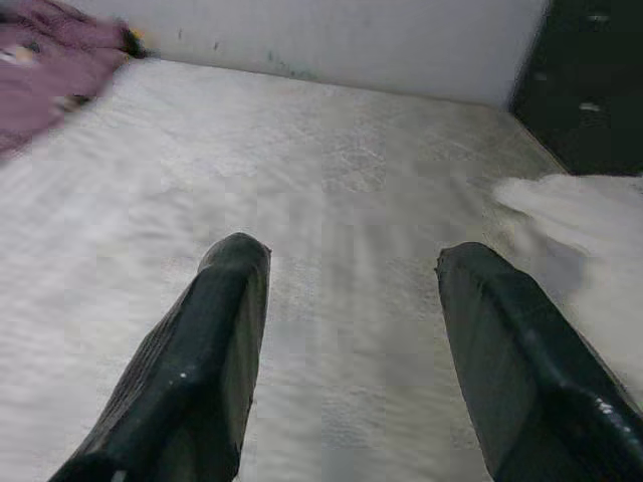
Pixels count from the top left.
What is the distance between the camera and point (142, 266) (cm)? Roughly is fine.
~60 cm
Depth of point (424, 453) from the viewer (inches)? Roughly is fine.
~17 in
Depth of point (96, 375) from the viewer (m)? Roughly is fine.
~0.46 m
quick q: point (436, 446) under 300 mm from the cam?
no
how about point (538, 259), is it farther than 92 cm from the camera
no
